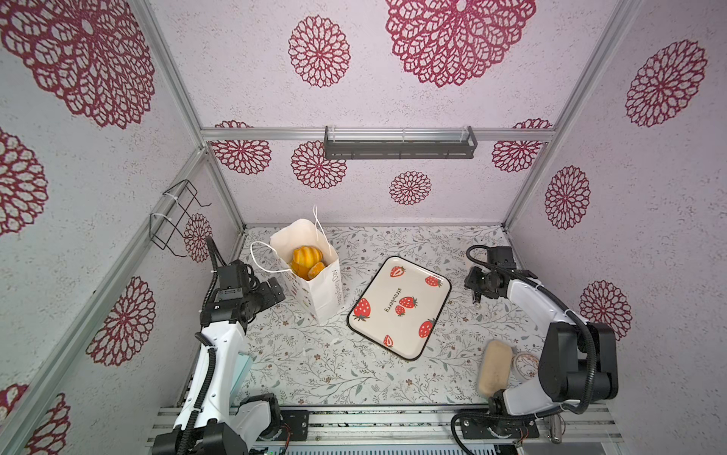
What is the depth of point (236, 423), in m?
0.529
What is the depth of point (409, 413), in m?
0.789
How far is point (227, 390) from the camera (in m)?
0.778
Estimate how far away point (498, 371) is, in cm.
81.2
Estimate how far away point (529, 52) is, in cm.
78.5
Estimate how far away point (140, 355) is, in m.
0.720
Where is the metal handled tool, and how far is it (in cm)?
(557, 431), 73.3 cm
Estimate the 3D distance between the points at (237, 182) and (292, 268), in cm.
46.6
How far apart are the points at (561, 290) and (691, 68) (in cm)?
63.6
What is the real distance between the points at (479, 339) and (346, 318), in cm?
44.0
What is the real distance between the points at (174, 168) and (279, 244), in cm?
38.3
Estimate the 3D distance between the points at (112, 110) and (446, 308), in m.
1.062
